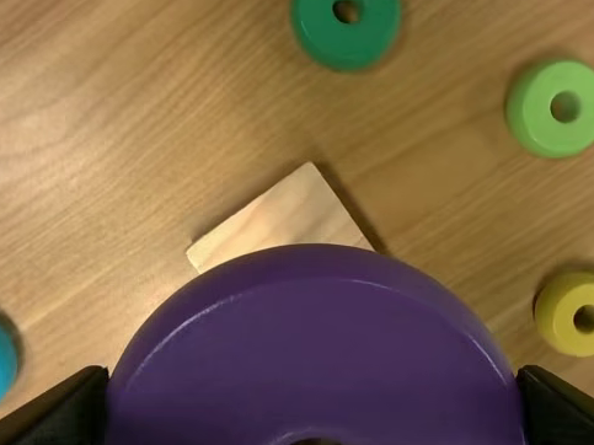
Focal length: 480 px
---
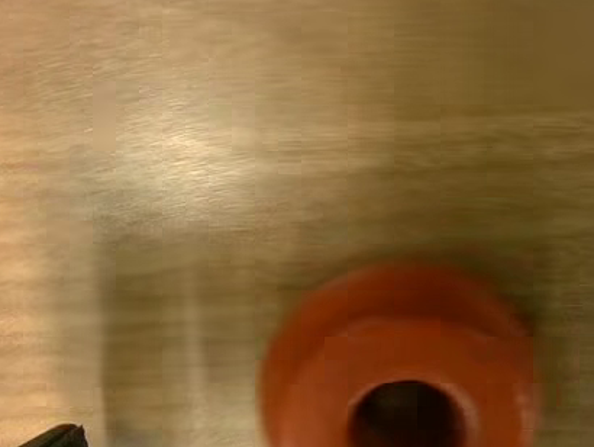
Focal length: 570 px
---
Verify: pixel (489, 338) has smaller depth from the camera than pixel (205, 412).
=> yes
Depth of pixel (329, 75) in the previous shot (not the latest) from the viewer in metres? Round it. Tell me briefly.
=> 0.27 metres or so.
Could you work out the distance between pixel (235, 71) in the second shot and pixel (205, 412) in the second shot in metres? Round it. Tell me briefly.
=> About 0.06 metres apart.
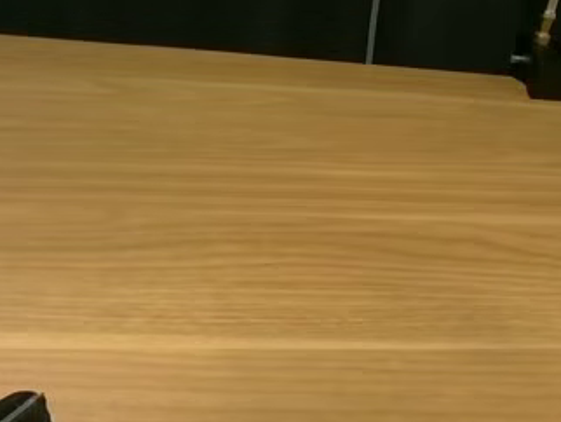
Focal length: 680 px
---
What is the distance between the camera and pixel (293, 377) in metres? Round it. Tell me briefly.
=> It's roughly 0.30 metres from the lens.
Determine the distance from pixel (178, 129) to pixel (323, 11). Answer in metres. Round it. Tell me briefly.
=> Somewhere around 0.24 metres.
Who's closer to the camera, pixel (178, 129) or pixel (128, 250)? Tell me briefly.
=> pixel (128, 250)
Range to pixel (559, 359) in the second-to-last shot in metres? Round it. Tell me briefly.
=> Roughly 0.10 metres from the viewpoint.
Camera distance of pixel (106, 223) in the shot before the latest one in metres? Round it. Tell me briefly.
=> Estimated at 0.09 metres.
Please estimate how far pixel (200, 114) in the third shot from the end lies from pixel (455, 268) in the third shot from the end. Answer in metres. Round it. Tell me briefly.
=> Best guess: 0.17 metres.
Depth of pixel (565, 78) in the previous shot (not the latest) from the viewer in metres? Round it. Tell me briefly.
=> Depth: 0.08 metres.
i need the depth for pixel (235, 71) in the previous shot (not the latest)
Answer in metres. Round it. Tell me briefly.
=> 0.09 metres.
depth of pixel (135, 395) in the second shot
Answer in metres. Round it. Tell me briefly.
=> Roughly 0.10 metres from the viewpoint.
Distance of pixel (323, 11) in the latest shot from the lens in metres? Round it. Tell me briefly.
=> Looks like 0.65 metres.
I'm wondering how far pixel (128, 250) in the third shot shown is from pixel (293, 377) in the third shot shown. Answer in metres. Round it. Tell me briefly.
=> About 0.12 metres, straight-line.
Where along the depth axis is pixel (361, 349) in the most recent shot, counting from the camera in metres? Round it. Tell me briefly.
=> I'd estimate 0.32 metres.
